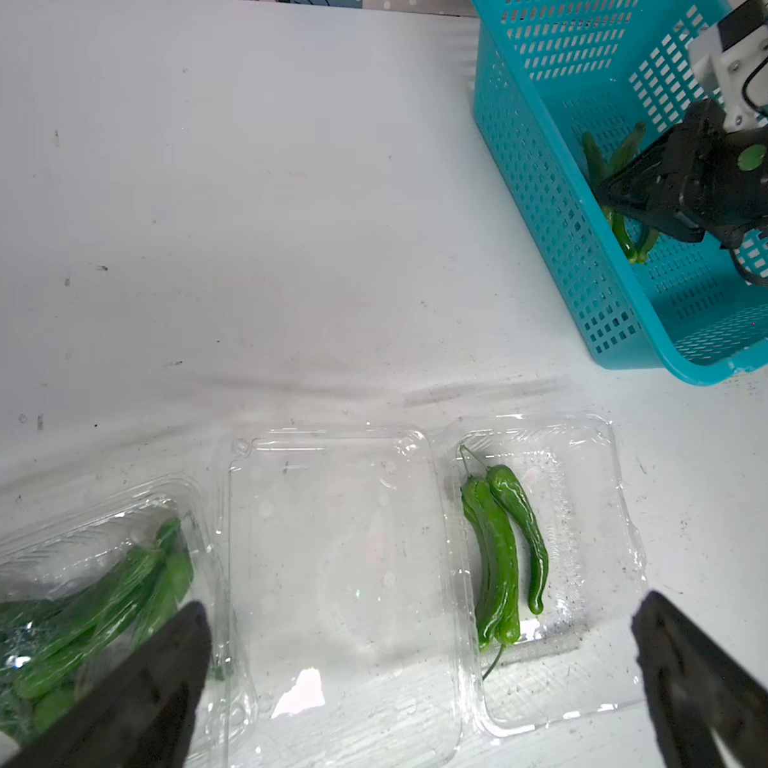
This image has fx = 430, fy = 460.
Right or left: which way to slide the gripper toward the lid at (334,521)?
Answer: left
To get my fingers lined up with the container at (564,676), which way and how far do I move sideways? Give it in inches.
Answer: right by 4.3 in
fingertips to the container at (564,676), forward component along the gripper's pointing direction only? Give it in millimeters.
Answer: approx. 124 mm
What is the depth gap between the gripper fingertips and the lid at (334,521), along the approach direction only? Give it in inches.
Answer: approx. 6.6 in
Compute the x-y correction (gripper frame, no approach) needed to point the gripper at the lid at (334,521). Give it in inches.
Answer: left by 2.2 in / down by 5.3 in
